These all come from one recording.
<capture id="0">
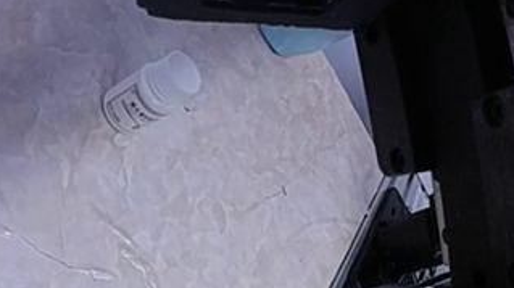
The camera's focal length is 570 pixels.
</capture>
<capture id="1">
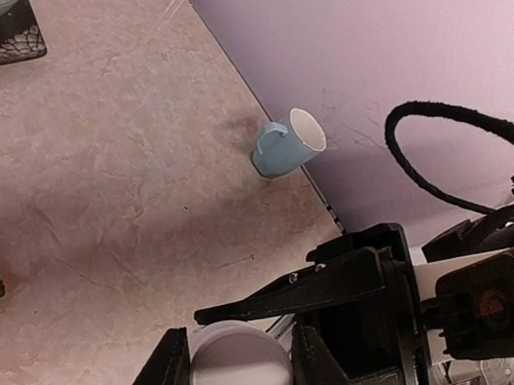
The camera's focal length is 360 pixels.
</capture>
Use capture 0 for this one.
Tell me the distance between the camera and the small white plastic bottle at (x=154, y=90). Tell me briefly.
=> Roughly 0.337 m.
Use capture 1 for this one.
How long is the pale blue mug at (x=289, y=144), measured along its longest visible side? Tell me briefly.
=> It's about 0.127 m long.
